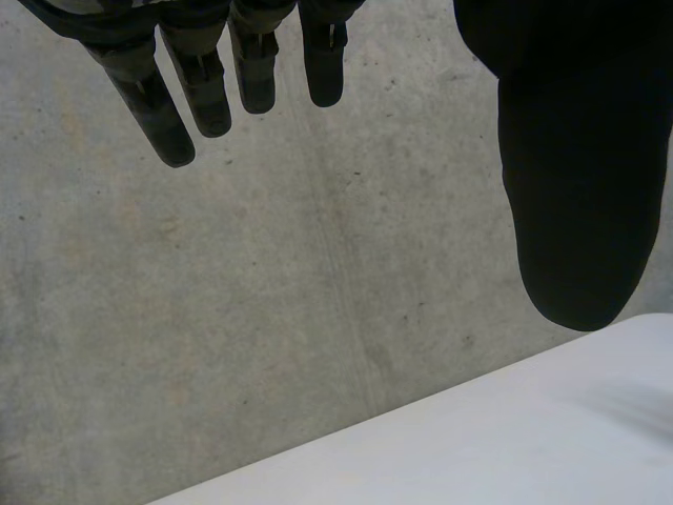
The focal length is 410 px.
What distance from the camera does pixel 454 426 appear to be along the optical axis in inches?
24.68

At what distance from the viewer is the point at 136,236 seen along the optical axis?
64.1 cm

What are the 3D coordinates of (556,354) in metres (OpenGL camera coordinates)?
(0.425, -0.190, -0.796)

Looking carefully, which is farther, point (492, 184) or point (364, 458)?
point (492, 184)

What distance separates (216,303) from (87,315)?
18.9cm

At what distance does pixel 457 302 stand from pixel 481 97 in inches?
15.73

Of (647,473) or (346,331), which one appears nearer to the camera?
(647,473)

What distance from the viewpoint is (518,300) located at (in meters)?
0.81

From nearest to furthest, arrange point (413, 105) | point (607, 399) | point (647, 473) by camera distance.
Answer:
1. point (647, 473)
2. point (607, 399)
3. point (413, 105)

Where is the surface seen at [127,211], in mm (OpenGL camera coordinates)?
(-326, 68, -638)

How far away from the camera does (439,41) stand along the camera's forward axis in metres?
0.78

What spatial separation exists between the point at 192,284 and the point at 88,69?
0.36 metres

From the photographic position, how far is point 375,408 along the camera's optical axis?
0.74m

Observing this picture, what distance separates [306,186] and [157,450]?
1.603 feet

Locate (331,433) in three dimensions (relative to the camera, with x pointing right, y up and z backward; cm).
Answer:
(-1.0, -30.7, -70.9)

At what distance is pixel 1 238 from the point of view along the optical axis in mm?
595

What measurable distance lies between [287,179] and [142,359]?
0.37m

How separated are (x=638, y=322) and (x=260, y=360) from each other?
76.8 cm

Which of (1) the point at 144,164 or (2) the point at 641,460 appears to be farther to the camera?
(1) the point at 144,164

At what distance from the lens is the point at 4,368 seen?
595 millimetres

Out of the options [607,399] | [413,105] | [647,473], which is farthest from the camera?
[413,105]

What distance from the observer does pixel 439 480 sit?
1.670 feet

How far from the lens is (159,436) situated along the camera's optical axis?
0.65m
